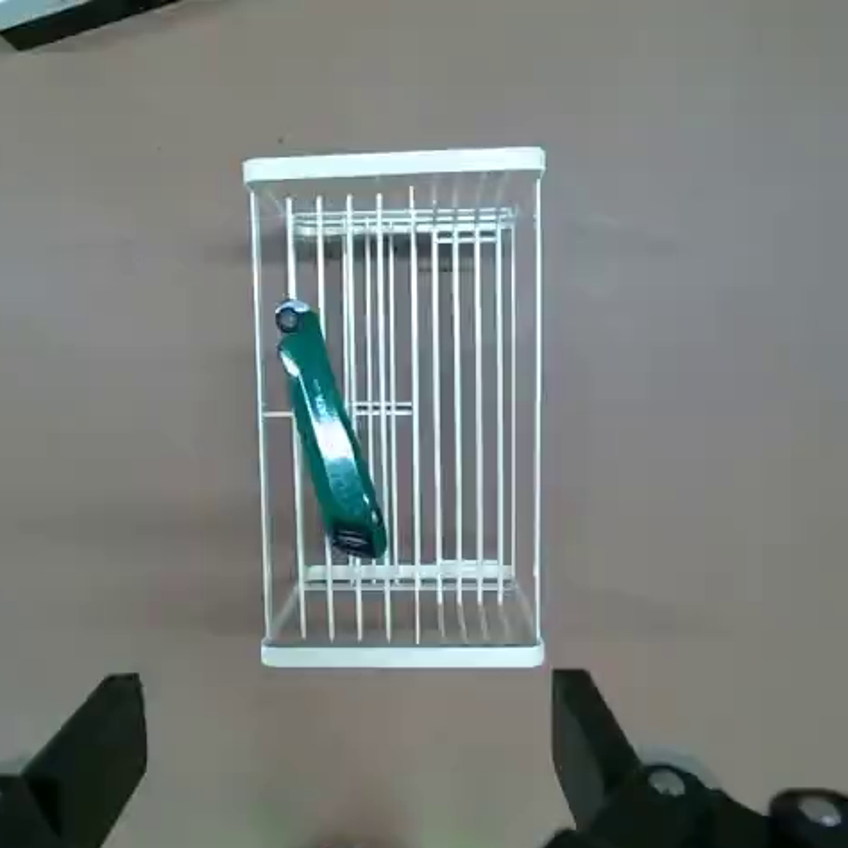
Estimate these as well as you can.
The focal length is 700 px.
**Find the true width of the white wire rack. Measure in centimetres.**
Approximately 24.0 cm.

